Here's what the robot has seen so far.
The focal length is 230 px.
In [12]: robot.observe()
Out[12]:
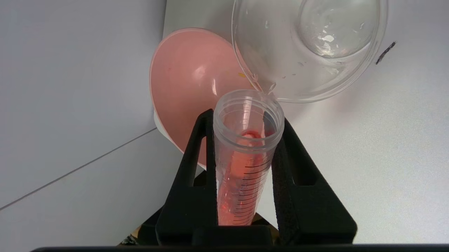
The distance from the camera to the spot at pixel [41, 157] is 11.0 inches.
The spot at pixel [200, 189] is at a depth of 3.0 inches.
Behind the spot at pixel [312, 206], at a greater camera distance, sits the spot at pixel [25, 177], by 8.1 inches.
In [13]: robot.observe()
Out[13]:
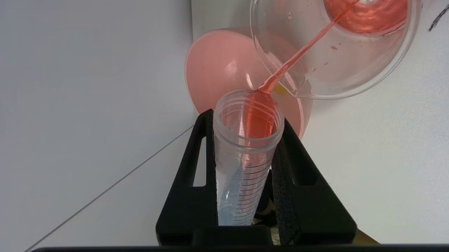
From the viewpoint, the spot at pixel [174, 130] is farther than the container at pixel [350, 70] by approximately 8.2 inches.
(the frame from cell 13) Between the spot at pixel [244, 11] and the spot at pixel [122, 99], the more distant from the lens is the spot at pixel [122, 99].
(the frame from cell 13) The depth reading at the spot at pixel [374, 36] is 7.3 inches.
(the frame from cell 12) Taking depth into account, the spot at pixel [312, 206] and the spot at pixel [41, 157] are 12.9 inches apart.
